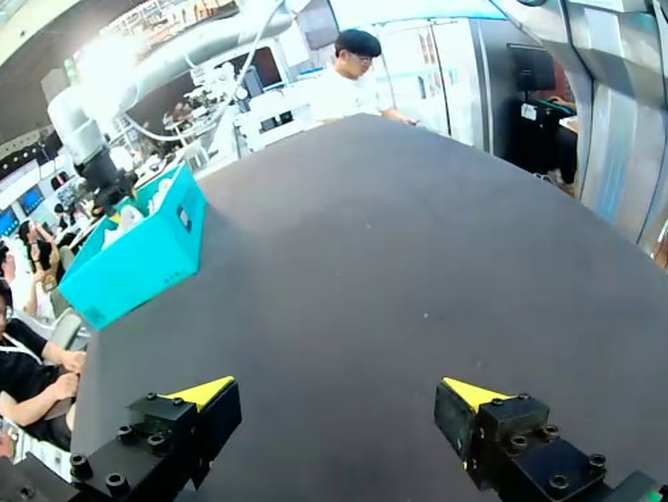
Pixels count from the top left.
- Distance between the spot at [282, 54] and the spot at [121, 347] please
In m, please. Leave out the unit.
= 6.182
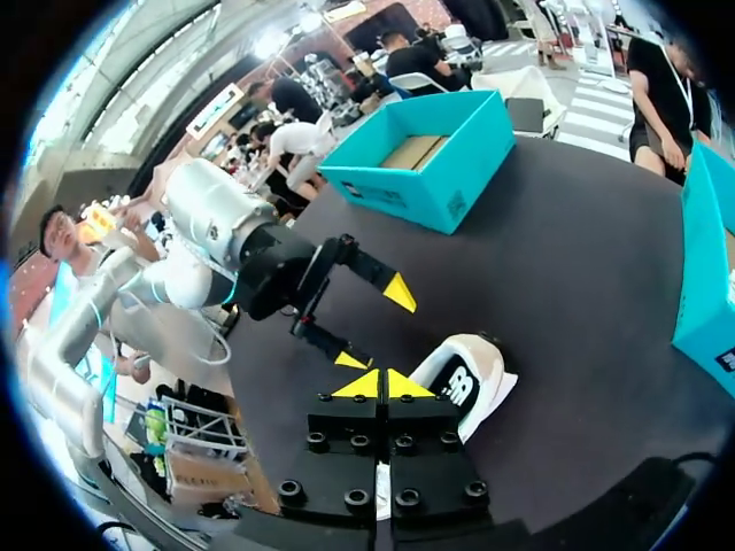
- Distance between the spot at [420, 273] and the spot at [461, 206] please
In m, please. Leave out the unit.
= 0.136
